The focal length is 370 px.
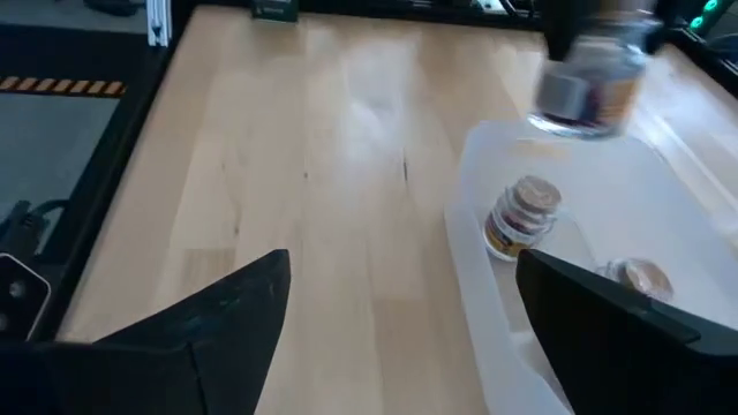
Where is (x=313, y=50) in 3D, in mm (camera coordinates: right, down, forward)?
(-67, -187, 444)

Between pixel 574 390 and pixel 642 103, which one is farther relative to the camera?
pixel 642 103

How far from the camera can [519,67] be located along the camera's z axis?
479mm

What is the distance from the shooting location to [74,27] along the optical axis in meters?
1.574

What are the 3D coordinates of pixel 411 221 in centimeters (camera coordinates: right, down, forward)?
(3.3, 1.1, 30.0)

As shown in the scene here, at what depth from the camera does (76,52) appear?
1.455m

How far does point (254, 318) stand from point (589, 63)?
0.163 meters

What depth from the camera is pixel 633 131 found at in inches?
16.58

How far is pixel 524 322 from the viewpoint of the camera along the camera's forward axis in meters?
0.257

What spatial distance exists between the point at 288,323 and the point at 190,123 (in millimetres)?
214

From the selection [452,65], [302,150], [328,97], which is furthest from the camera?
[452,65]

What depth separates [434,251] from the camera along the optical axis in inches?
11.20

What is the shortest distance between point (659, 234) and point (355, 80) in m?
0.328

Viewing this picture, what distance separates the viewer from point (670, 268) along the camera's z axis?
11.98 inches

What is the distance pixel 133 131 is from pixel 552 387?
0.375 meters

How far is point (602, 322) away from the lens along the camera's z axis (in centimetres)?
7.6

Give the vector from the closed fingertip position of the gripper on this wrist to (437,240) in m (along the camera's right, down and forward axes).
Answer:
(0.043, 0.007, 0.183)

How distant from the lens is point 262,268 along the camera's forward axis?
0.091 metres

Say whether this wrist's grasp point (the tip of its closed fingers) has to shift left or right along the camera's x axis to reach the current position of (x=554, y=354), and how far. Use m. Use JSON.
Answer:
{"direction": "right", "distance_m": 0.036}

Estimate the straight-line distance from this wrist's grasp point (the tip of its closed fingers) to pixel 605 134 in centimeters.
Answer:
12.7

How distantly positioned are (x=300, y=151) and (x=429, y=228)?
0.435ft

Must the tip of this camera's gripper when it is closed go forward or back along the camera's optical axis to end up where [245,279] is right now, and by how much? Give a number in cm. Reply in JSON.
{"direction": "back", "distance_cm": 2.5}

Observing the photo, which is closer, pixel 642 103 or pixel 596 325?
pixel 596 325

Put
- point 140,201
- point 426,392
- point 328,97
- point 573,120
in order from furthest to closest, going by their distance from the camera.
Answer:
point 328,97 > point 140,201 > point 426,392 > point 573,120

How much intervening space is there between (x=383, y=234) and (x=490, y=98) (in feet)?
0.774

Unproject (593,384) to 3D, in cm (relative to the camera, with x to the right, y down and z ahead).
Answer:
(4.7, 3.7, 7.9)
